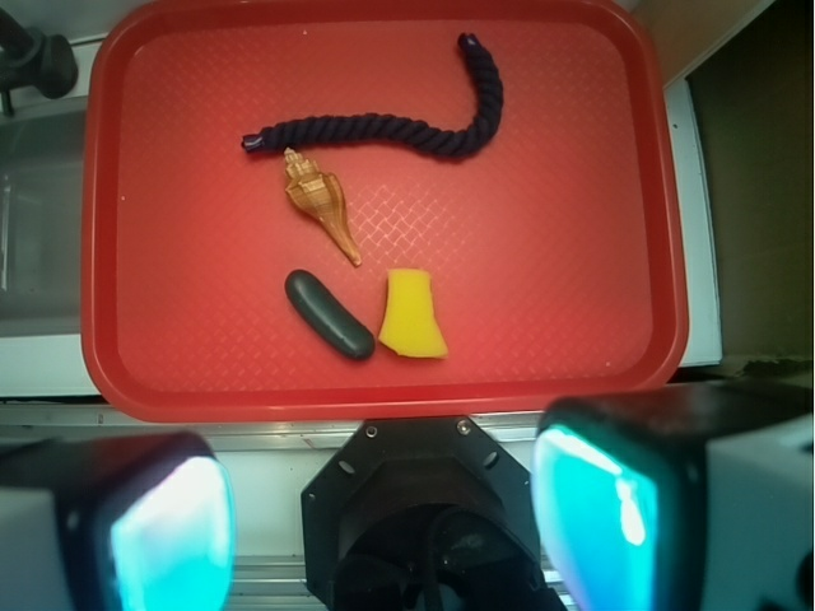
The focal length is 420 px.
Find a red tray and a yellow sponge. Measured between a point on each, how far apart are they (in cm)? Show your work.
Red tray: pixel (586, 294), depth ≈ 28.8 cm
Yellow sponge: pixel (413, 313), depth ≈ 27.3 cm
Gap in the image plane ≈ 12.2 cm
Depth gap = 28.8 - 27.3 = 1.5 cm
Total distance = √(gap in the image plane² + depth gap²) = √(12.2² + 1.5²) = 12.3 cm
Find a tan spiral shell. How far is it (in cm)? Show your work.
Pixel: (318, 204)
Edge pixels: (312, 217), (342, 187)
Size in pixels = √((342 - 312)² + (217 - 187)²) = 42 px
Real size ≈ 2.8 cm
Distance = focal length × real size / size in pixels = 420 × 2.8 / 42 = 28.0 cm
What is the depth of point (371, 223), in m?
0.287
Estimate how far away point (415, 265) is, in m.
0.285
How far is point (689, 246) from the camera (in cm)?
29.8
